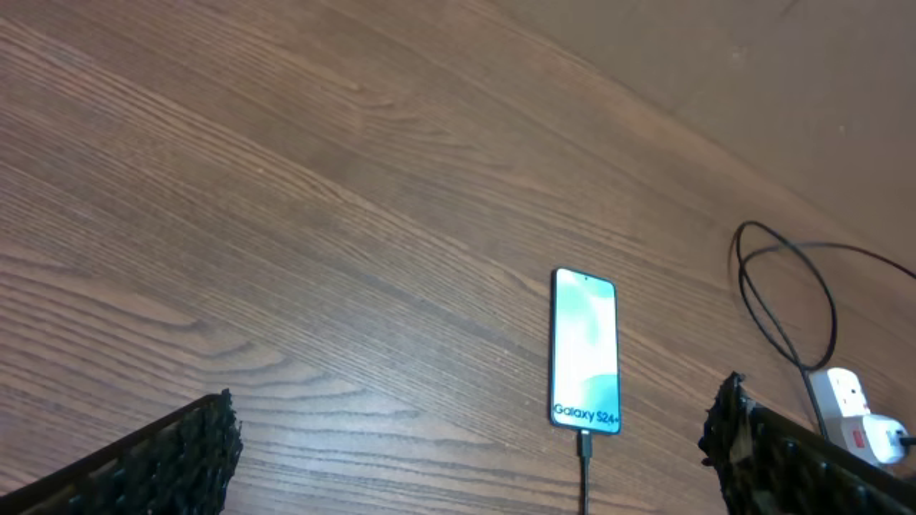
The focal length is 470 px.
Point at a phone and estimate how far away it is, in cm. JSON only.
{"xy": [583, 315], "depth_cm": 46.9}
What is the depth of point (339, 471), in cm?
33.9
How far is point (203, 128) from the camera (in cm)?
39.9
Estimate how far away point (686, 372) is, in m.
0.505
